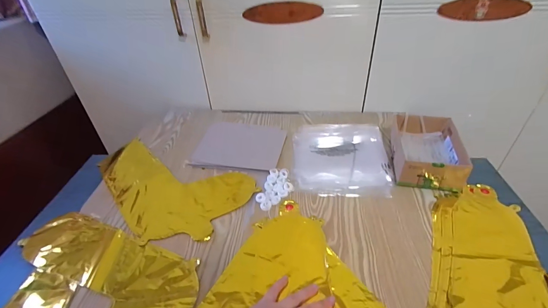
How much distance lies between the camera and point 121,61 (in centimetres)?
121.1

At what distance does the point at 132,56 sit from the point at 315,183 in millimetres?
1088

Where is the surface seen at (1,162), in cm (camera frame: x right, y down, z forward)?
(-71.3, 2.3, 73.8)

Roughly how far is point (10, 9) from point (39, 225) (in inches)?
36.43

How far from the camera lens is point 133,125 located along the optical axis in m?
1.199

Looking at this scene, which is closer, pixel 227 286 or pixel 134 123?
pixel 227 286

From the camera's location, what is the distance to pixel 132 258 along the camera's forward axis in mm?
482

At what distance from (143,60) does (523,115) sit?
1430 millimetres

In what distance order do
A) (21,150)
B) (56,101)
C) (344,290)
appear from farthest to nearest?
(56,101) → (21,150) → (344,290)

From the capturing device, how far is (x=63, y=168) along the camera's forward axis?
86.2cm

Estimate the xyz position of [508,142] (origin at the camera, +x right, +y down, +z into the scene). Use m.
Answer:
(0.699, -0.034, 0.839)

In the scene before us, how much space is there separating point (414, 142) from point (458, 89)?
1.083ft

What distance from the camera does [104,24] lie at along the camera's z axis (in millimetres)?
1158

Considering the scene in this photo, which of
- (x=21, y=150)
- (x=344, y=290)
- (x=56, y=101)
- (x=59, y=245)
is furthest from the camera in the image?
(x=56, y=101)

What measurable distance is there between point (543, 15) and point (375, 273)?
739mm

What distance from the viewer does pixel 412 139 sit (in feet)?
2.189

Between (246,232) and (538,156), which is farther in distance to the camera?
(538,156)

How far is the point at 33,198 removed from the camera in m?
0.760

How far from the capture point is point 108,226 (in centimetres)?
54.3

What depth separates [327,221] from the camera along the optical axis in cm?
53.3

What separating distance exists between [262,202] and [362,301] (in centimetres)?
24.6

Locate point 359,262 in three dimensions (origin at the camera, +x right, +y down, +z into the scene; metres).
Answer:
(0.141, 0.180, 0.465)

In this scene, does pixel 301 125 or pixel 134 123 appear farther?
pixel 134 123
